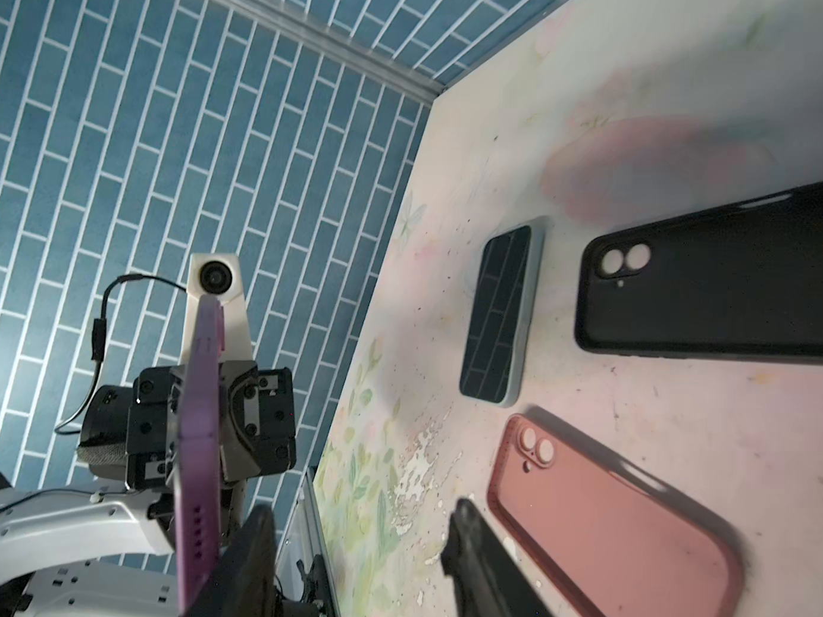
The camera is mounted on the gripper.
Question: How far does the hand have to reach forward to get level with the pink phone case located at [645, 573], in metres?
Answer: 0.058

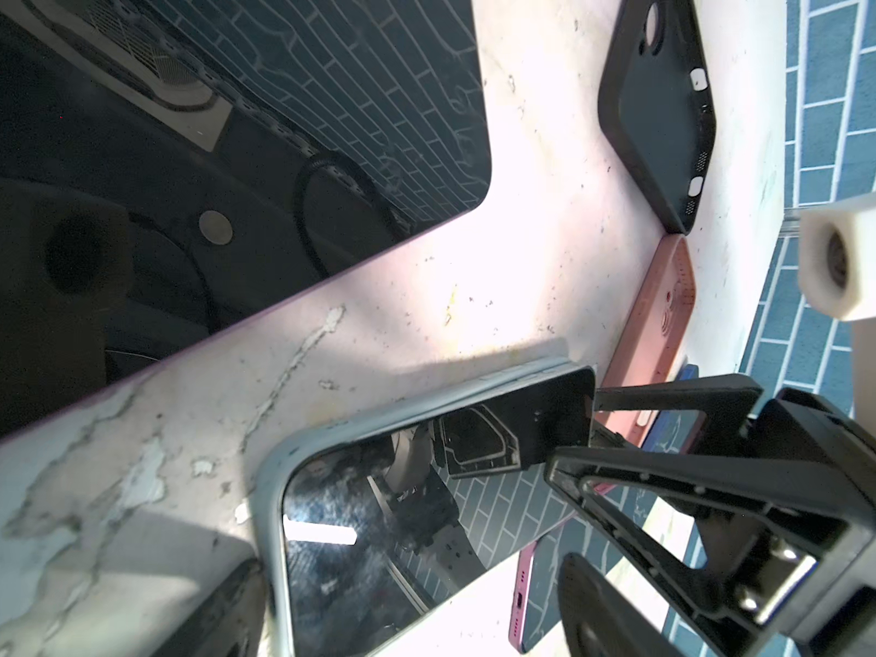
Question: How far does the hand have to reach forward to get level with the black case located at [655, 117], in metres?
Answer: 0.167

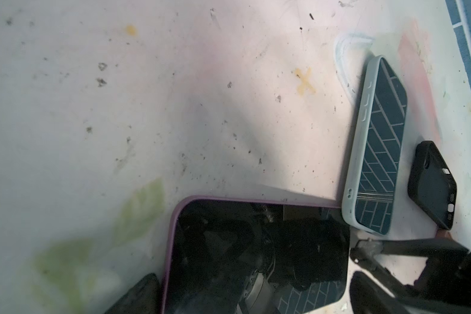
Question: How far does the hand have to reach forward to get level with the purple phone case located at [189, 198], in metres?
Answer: 0.026

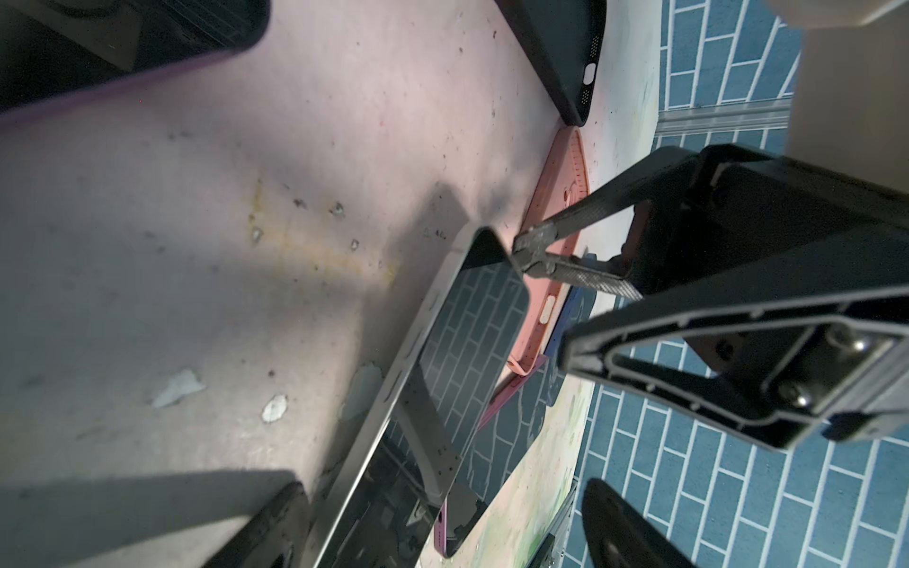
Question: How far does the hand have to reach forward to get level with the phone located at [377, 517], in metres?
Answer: 0.009

